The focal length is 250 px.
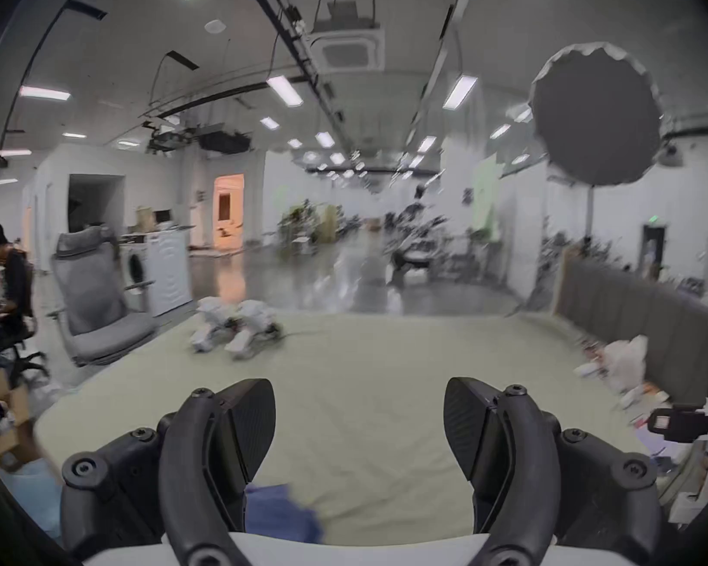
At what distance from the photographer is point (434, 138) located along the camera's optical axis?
6.25m

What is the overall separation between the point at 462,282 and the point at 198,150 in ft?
26.35

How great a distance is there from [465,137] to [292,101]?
4.30 m

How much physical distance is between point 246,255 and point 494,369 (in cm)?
594.7

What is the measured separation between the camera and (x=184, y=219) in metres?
6.17

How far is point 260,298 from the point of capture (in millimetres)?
2921

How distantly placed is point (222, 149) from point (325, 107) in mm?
3431

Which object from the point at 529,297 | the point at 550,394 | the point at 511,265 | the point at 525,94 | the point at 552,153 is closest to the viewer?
the point at 550,394

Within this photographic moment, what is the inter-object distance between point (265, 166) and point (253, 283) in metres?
4.66

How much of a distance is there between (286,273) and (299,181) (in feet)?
12.85

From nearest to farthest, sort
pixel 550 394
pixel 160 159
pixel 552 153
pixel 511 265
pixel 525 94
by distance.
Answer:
pixel 550 394, pixel 552 153, pixel 511 265, pixel 525 94, pixel 160 159

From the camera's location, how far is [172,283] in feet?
7.06

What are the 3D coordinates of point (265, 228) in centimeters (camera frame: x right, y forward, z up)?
(-260.3, 681.9, 158.7)

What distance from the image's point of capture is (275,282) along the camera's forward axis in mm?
3692

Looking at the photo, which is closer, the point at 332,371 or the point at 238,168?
the point at 332,371

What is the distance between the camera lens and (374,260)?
544.2 cm

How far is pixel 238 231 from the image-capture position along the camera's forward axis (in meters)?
6.82

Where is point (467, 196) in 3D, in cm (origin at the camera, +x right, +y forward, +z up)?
(280.1, 539.5, 213.6)

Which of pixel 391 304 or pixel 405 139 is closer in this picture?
pixel 391 304

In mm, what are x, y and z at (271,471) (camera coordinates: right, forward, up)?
(-167, 383, -381)

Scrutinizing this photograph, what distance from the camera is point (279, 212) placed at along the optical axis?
22.243 feet

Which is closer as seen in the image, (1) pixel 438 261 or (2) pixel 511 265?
(2) pixel 511 265

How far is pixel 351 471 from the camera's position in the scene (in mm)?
401
